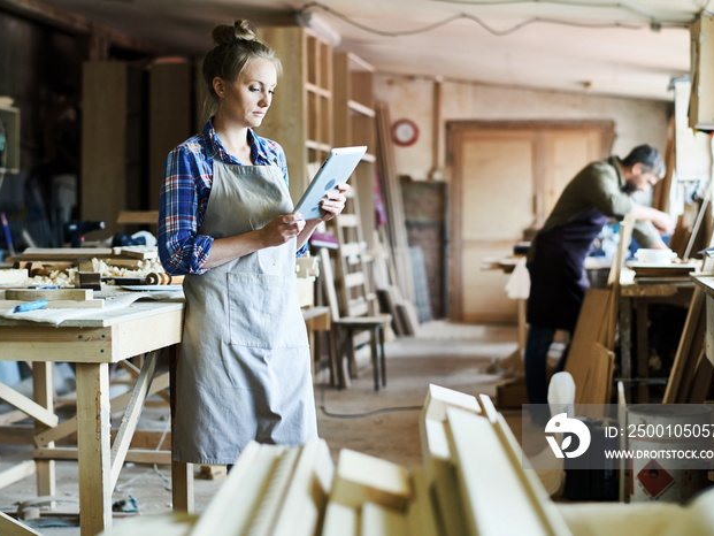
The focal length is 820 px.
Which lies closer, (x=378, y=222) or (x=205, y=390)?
(x=205, y=390)

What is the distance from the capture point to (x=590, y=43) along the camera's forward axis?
6.90 metres

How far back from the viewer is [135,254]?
3.29 meters

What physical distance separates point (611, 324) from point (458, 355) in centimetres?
372

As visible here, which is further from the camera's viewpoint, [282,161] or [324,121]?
[324,121]

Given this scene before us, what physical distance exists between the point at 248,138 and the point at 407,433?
8.99 feet

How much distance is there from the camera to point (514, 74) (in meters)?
9.19

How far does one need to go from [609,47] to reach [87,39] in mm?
4793

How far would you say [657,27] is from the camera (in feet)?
18.6

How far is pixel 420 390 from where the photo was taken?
6.09 m

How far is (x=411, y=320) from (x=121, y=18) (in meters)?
4.36

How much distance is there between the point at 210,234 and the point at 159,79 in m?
5.66

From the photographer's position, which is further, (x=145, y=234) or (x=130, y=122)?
(x=130, y=122)

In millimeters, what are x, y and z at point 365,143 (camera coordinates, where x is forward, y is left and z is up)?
(9051, -89, 1380)

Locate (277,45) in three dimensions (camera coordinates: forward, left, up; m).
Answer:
(6.36, 0.62, 1.73)

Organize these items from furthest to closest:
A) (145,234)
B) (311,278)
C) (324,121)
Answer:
(324,121) → (145,234) → (311,278)

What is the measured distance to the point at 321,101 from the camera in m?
6.95

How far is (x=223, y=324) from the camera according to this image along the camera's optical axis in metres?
2.32

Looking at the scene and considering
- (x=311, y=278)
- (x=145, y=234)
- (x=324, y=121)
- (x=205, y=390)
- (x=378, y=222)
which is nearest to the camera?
(x=205, y=390)

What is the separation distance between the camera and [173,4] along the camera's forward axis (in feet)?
22.5

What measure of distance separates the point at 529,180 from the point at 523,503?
968 centimetres

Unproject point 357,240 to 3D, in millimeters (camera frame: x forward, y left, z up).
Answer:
(7857, 0, 259)

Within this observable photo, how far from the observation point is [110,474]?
2.10m
